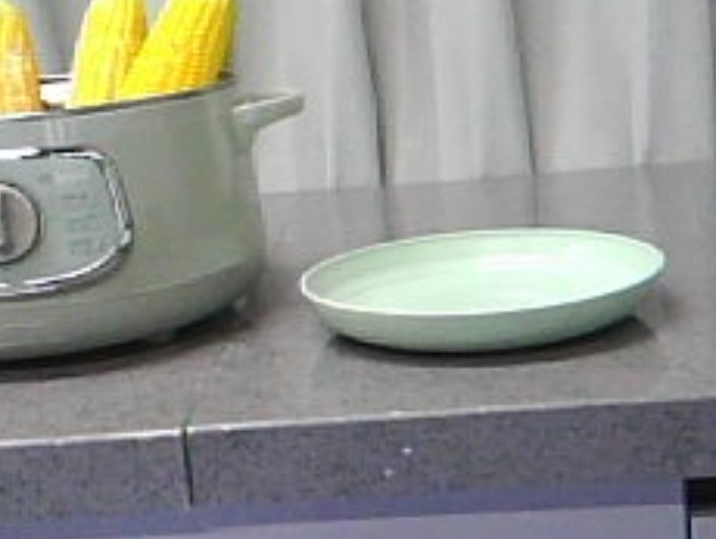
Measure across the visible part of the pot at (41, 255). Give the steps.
Physical size: about 12.3 cm
Endpoints: (30, 117), (49, 353)
Apparent size = sqrt((49 - 30)^2 + (353 - 117)^2) = 237 px
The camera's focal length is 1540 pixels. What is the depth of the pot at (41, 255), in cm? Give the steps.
Depth = focal length * physical size / apparent size = 1540 * 12.3 / 237 = 79.9 cm
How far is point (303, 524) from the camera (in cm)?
72.8
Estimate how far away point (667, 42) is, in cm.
129.8
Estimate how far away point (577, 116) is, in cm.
133.0
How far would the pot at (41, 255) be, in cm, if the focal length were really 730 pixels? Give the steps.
Depth = focal length * physical size / apparent size = 730 * 12.3 / 237 = 37.9 cm
